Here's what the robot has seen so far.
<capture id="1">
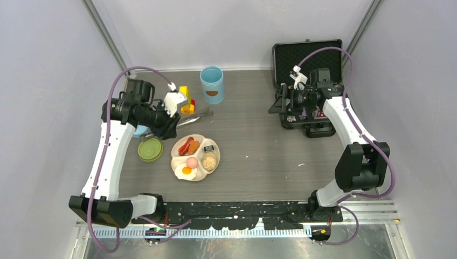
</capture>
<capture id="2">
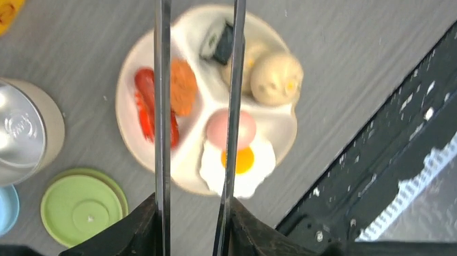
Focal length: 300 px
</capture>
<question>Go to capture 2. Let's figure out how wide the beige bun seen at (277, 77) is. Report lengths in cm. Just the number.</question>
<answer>5.4</answer>
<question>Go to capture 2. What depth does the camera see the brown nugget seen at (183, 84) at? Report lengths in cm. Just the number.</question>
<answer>30.3</answer>
